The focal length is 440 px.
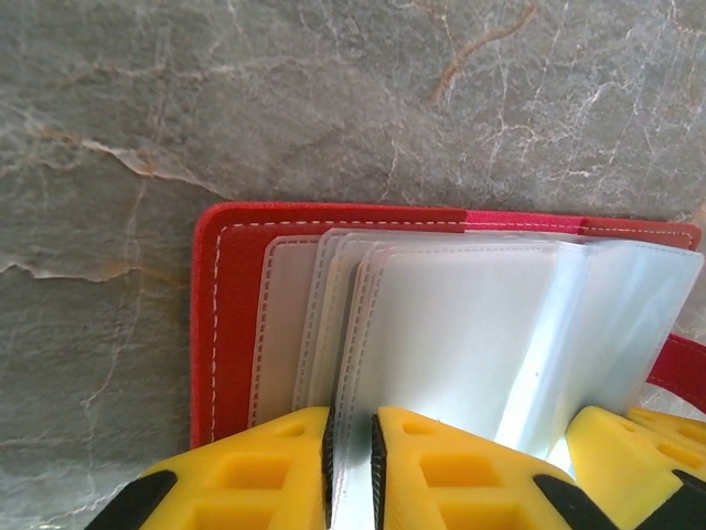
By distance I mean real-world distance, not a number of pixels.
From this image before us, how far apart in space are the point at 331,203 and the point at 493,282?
0.04m

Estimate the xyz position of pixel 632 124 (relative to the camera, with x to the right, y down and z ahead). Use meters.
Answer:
(0.077, -0.038, 0.116)

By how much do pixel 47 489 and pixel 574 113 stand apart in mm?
139

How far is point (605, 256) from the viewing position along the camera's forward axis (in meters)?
0.12

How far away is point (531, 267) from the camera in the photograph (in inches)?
4.15

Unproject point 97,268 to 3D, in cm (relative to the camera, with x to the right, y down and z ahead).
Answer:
(-4.1, 0.0, 7.0)

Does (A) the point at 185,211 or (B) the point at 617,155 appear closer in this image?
(A) the point at 185,211

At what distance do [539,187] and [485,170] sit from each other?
0.064 feet

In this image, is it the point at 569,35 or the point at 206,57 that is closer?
the point at 206,57

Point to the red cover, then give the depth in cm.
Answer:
(226, 320), 8.0 cm

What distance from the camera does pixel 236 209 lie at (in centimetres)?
7.4

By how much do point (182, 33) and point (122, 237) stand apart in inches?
1.30

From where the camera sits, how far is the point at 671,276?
0.428ft

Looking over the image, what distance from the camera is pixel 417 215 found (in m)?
0.09

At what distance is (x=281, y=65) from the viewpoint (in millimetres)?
72

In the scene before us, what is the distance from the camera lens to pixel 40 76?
59 millimetres

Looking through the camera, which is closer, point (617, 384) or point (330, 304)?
point (330, 304)

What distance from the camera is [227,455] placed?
0.07 metres
